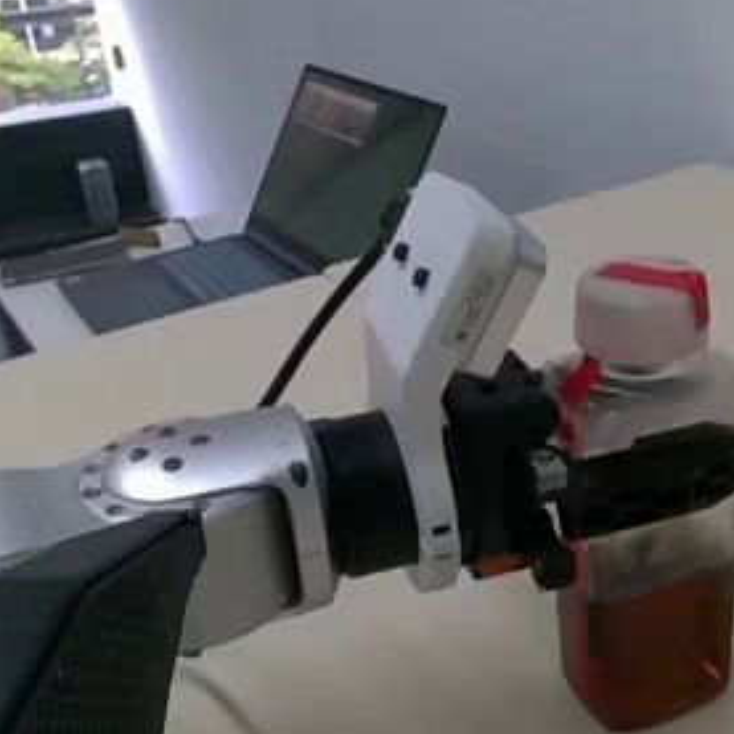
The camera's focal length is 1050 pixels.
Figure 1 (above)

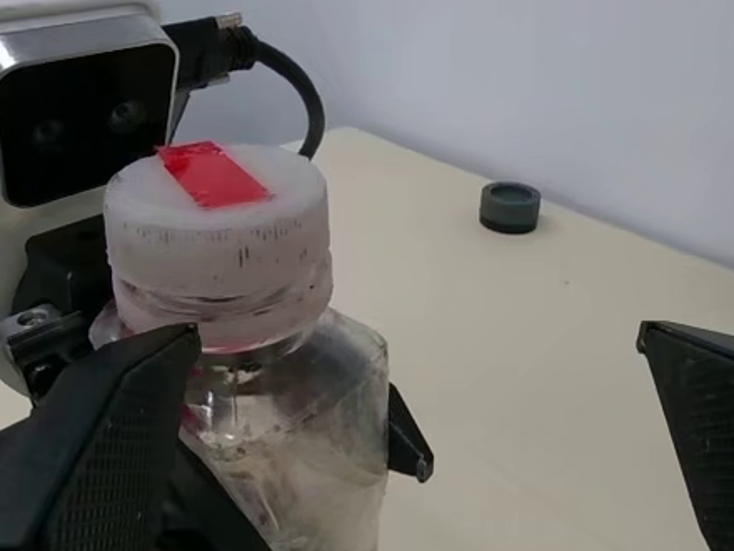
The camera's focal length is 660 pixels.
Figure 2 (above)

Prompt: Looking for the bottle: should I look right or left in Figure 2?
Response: left

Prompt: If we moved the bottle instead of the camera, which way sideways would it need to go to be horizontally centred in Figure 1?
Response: left

